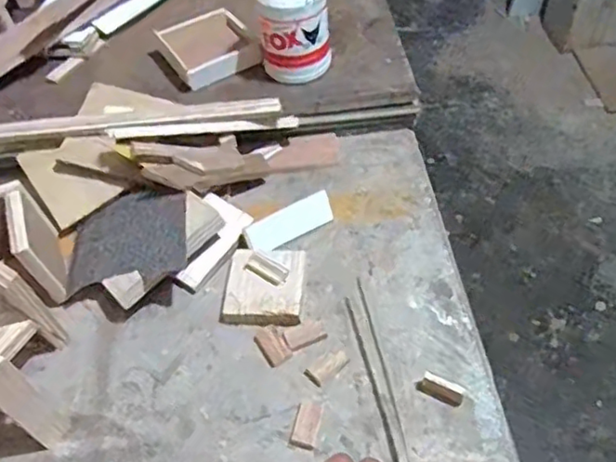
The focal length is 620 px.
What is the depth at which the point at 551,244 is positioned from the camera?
1678 mm

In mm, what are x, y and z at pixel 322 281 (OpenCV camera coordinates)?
(15, 49, 608)

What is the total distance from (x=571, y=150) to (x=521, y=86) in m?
0.36

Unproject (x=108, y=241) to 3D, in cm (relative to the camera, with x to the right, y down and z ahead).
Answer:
(-20.2, 1.0, 62.5)

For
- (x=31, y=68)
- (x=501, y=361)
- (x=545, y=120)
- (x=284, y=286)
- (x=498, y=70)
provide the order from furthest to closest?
(x=498, y=70) → (x=545, y=120) → (x=501, y=361) → (x=31, y=68) → (x=284, y=286)

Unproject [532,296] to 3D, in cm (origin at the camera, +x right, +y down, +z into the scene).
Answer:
(56.4, 16.3, 155.1)

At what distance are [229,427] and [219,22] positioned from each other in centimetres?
51.2

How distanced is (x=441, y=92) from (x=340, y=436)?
71.59 inches

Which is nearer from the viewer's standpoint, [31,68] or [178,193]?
[178,193]

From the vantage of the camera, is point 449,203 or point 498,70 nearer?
point 449,203

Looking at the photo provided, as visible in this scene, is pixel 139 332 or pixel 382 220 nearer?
pixel 139 332

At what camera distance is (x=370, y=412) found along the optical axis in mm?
520

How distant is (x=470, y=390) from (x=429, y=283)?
0.12 meters

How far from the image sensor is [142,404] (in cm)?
54.1

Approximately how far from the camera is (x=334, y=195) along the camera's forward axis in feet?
2.23

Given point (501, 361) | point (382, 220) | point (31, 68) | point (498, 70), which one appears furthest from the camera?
point (498, 70)

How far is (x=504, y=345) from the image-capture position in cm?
146.2

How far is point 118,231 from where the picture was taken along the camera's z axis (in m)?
0.63

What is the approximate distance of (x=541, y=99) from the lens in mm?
2079

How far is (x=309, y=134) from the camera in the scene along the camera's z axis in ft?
2.40

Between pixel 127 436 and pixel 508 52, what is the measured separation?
7.047 ft

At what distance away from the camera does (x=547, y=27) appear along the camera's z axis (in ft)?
7.48

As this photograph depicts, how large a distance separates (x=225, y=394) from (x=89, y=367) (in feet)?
0.43
